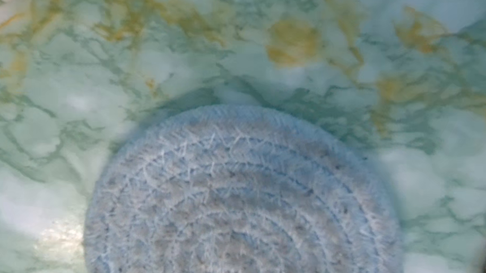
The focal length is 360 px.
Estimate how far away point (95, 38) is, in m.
0.108
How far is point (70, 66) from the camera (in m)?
0.110
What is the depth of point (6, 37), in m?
0.110
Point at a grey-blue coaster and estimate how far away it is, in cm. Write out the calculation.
Pixel: (236, 202)
Edge pixels: (87, 216), (401, 262)
Size in the image = √((401 - 87)² + (262 - 216)²) = 317 px
Physical size ≈ 10.2 cm
Distance from the camera = focal length × physical size / size in the image = 360 × 10.2 / 317 = 11.6 cm
